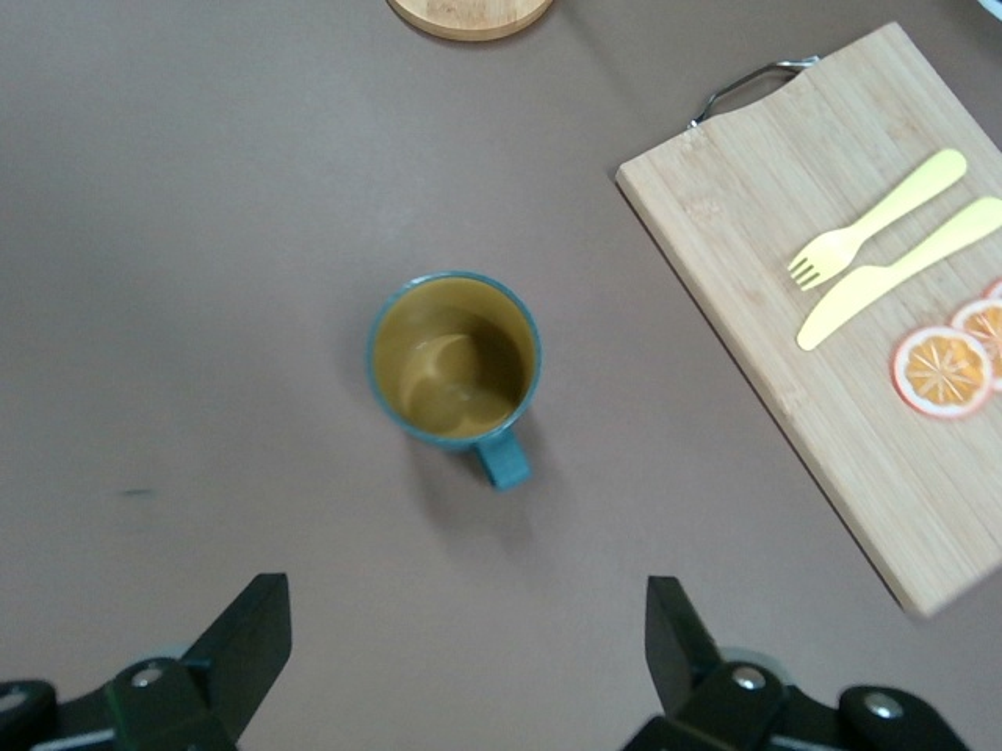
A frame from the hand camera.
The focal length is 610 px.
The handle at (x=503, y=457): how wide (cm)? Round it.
That'd be about 2 cm.
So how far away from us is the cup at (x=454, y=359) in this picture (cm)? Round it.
Looks like 38 cm.
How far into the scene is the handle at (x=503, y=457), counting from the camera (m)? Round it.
Roughly 0.30 m.
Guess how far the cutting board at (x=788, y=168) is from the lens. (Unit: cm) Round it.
That's 40 cm.
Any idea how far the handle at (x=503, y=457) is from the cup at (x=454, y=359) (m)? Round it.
Close to 0.10 m.
